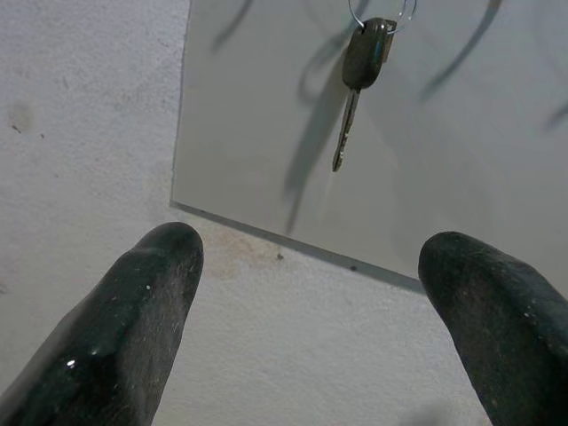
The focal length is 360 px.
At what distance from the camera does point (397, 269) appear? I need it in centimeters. 23.3 centimeters or so.
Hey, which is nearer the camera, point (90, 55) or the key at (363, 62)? The key at (363, 62), it seems.
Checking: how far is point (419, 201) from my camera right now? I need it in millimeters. Estimated at 213 millimeters.
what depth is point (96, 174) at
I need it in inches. The depth is 11.0 inches.
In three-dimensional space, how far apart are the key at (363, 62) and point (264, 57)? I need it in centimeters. About 6.2 centimeters.
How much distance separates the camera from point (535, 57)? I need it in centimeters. Point (535, 57) sits about 17.5 centimeters away.
